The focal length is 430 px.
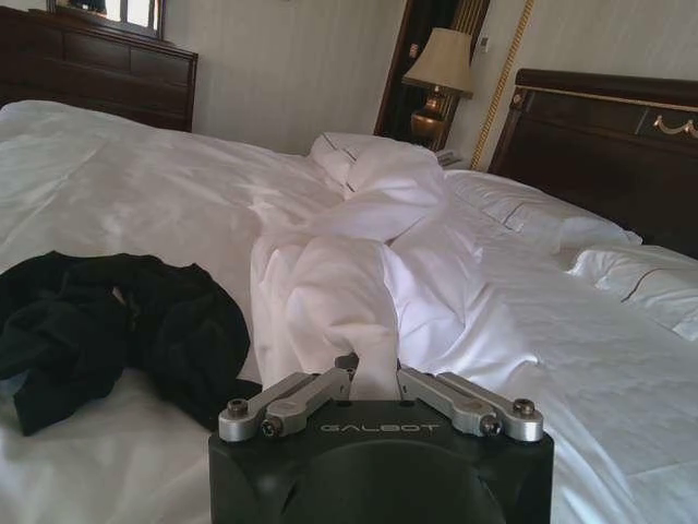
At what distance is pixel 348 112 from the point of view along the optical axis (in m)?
3.666

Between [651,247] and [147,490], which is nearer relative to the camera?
[147,490]

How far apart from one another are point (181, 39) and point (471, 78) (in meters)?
2.080

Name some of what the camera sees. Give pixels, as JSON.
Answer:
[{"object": "thick white duvet", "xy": [327, 296]}]

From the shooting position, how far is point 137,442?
36.1 cm

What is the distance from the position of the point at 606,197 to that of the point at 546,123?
1.604ft

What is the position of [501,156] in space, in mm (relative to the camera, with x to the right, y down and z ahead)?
(817, -562, 2211)

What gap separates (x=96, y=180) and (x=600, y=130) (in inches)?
70.66

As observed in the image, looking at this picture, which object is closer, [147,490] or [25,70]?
[147,490]

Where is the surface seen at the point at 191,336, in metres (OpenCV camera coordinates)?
(-0.155, 0.073, 0.433)

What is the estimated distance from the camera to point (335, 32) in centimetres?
335.7

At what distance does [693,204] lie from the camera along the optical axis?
4.561 ft

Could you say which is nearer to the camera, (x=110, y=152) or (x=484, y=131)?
(x=110, y=152)

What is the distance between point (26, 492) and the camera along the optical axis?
303mm

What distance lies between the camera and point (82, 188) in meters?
0.823

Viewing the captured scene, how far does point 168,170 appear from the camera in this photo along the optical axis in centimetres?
106.9

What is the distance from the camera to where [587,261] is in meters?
1.213

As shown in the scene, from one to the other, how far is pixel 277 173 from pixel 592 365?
0.957 m
